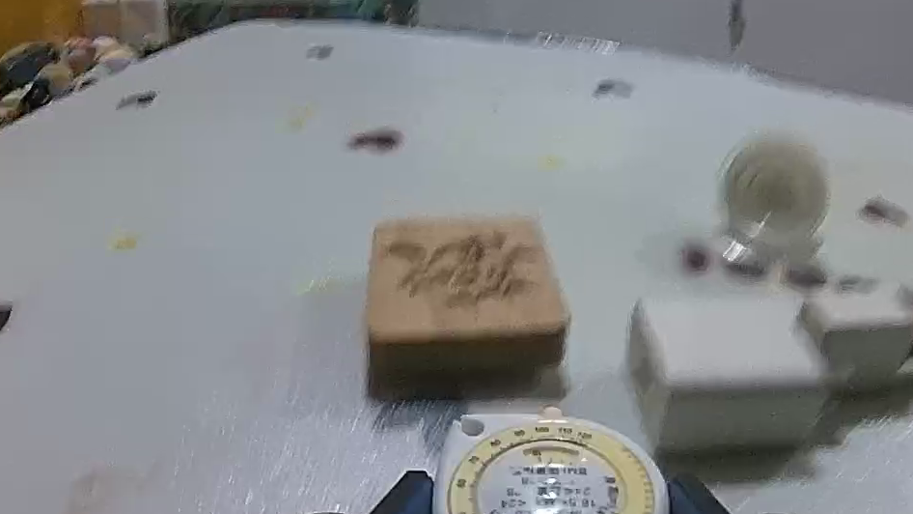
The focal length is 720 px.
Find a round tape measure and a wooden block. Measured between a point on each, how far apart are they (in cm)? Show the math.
Round tape measure: pixel (551, 510), depth ≈ 13.0 cm
Wooden block: pixel (464, 299), depth ≈ 23.2 cm
Offset across the image ≈ 5.0 cm
Depth offset = 23.2 - 13.0 = 10.2 cm
Straight-line distance = √(offset across the image² + depth offset²) = √(5.0² + 10.2²) = 11.4 cm
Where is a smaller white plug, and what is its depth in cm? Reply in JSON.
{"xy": [863, 336], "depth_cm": 22.3}
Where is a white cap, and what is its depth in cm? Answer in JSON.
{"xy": [776, 196], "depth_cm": 31.3}
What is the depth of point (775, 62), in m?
1.102
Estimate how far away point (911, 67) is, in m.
1.036
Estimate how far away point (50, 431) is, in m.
0.189
